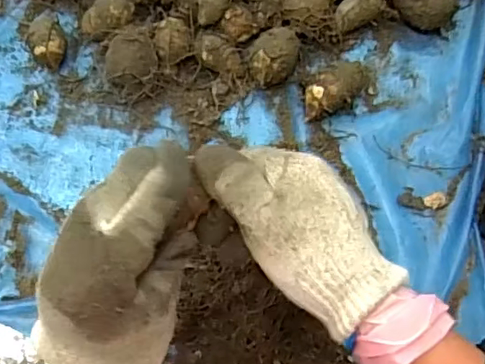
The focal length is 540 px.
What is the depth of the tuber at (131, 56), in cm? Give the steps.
Edge pixels: (104, 58), (157, 58)
Physical size ≈ 4.8 cm
Size in pixels = 157 - 104 = 53 px
Depth = focal length · physical size / size in pixels = 540 · 4.8 / 53 = 48.9 cm
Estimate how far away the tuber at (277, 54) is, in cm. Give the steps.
Edge pixels: (273, 28), (273, 86)
Physical size ≈ 5.2 cm
Size in pixels = 86 - 28 = 58 px
Depth = focal length · physical size / size in pixels = 540 · 5.2 / 58 = 48.4 cm
